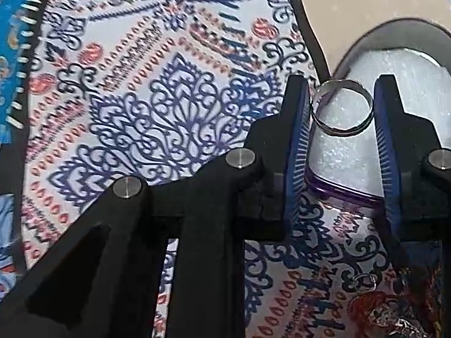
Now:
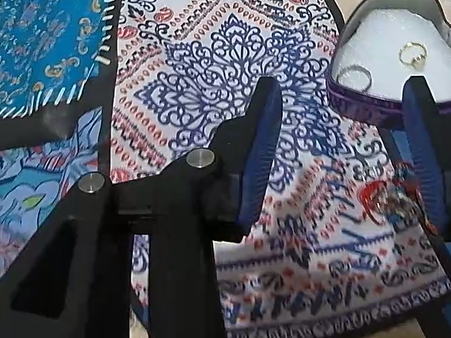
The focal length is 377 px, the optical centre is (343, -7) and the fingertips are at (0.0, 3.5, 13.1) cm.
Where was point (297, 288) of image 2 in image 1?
out of view
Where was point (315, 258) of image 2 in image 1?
out of view
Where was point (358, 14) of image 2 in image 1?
[348, 59]
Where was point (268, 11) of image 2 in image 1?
[225, 49]
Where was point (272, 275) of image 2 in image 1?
out of view
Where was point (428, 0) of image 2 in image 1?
[440, 39]
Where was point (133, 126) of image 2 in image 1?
[49, 225]
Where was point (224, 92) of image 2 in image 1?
[167, 169]
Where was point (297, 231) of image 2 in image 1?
out of view
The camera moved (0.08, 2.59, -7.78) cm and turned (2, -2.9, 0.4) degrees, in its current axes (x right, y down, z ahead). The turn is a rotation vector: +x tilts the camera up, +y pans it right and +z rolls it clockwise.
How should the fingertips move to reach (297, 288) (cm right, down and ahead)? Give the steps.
Match in image 1: out of view, so can't triangulate
Depth ~ 13.1 cm
Right of the camera ~ -2.1 cm
Down from the camera ~ 13.4 cm
From the fingertips = (right, down, depth) - fingertips = (-2.1, 13.4, 13.1) - (0.0, 3.5, 13.1) = (-2.1, 9.9, 0.0) cm
Between the fingers? no
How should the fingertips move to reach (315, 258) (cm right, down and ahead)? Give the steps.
Match in image 1: out of view, so can't triangulate
Depth ~ 14.5 cm
Right of the camera ~ -1.3 cm
Down from the camera ~ 12.5 cm
From the fingertips = (right, down, depth) - fingertips = (-1.3, 12.5, 14.5) - (0.0, 3.5, 13.1) = (-1.3, 9.0, 1.4) cm
Between the fingers? no
